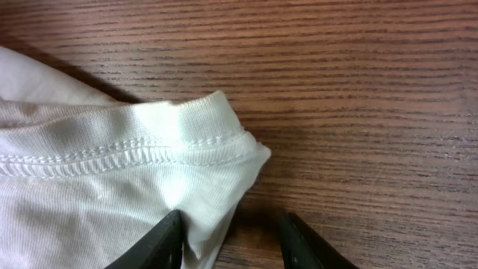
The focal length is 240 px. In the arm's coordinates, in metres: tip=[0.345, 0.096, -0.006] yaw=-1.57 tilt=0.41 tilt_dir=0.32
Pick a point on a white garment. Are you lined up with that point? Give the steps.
White garment: pixel (110, 163)
Where the gripper would land: (238, 217)
Error right in the image ≈ -0.053 m
Error up in the image ≈ 0.022 m
Image right, in the arm's axes = (cos(yaw), sin(yaw)) = (cos(-1.57), sin(-1.57)) = (0.001, -1.000)
Image up, in the arm's axes = (-sin(yaw), cos(yaw)) = (1.000, 0.001)
Move = error right × image right + error up × image up = -0.053 × (0.001, -1.000) + 0.022 × (1.000, 0.001) = (0.022, 0.053) m
Goal = tip + move = (0.345, 0.096) + (0.022, 0.053) = (0.367, 0.149) m
Length of the move = √(0.022² + 0.053²) = 0.057 m
Lined up (within 0.02 m)? 0.057 ≥ 0.02, so no
